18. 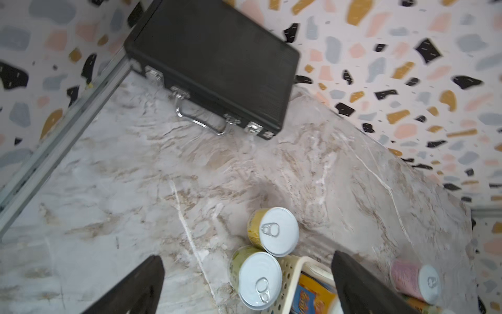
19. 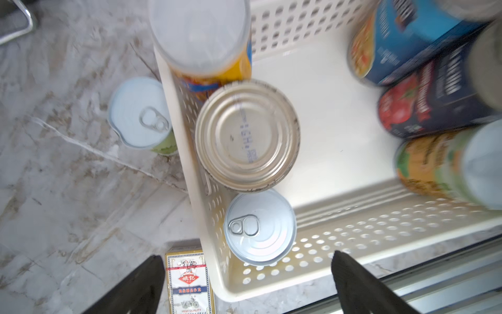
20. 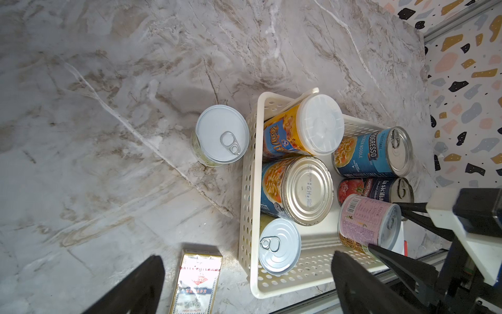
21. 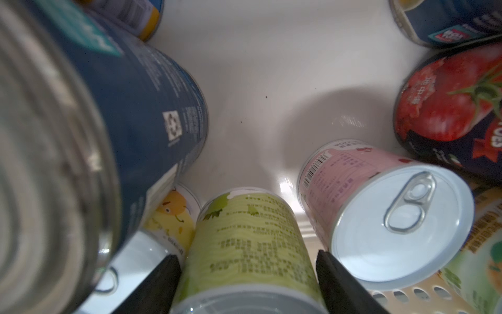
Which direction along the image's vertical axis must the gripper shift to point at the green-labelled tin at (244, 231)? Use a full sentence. Going by the hand-eye camera, the hand must shift toward the green-labelled tin at (244, 231) up.
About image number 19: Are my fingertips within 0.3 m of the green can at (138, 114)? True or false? true
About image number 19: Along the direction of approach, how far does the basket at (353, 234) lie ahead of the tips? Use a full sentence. Along the gripper's pointing direction, the basket at (353, 234) lies ahead of the fingertips by 0.083 m.
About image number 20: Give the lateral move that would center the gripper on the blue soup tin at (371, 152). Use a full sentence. The left/right gap between the gripper fingers and the blue soup tin at (371, 152) measures 0.224 m right.
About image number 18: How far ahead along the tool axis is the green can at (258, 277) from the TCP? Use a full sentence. Measured along the approach axis, the fingertips are short of the green can at (258, 277) by 0.105 m.
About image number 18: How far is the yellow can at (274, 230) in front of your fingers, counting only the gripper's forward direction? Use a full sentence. The forward distance from the fingertips along the approach axis to the yellow can at (274, 230) is 0.154 m.
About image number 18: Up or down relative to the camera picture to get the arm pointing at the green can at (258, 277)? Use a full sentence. In the wrist camera image, pointing straight at the green can at (258, 277) requires the gripper to move down.
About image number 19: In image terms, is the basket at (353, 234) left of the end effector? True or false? false
